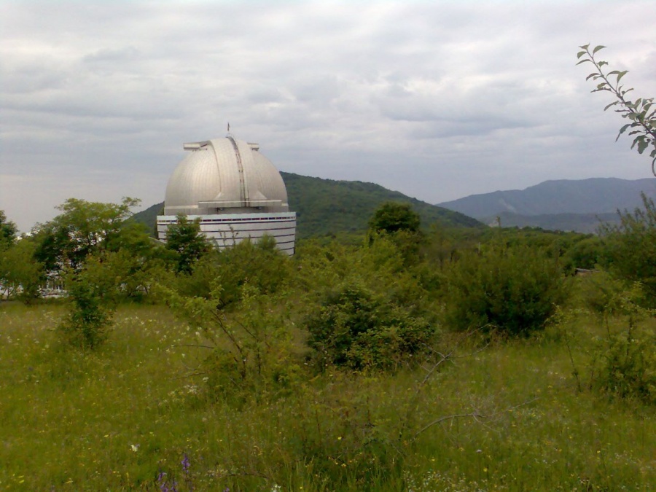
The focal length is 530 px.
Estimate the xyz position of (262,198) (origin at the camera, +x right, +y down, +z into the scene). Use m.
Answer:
(-5.13, -3.72, 41.91)

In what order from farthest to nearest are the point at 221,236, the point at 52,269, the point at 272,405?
1. the point at 221,236
2. the point at 52,269
3. the point at 272,405

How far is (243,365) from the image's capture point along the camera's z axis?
6105 mm

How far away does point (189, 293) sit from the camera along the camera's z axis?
1470cm

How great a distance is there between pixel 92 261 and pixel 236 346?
5.52 meters

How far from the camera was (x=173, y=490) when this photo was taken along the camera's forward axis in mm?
3910

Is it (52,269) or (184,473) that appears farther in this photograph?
(52,269)

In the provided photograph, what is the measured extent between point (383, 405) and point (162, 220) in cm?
3804

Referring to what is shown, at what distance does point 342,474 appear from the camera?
4016 mm

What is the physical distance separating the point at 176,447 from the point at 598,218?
10.7 metres

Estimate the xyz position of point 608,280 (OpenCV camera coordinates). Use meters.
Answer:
(6.14, 0.75, 11.64)

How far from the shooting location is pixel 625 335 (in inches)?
247

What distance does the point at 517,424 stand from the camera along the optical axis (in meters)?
4.99

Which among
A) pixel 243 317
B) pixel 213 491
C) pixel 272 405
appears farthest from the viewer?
pixel 243 317

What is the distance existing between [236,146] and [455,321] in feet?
120

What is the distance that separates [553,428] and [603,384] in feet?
4.98

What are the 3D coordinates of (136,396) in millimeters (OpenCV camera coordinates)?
(-2205, 1739, 6145)

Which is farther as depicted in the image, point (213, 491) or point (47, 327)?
point (47, 327)

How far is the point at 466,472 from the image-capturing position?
4168mm

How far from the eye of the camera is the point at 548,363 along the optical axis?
7.69m

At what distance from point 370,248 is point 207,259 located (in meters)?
5.66

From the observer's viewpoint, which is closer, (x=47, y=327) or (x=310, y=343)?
(x=310, y=343)

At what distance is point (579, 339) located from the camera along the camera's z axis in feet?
27.9
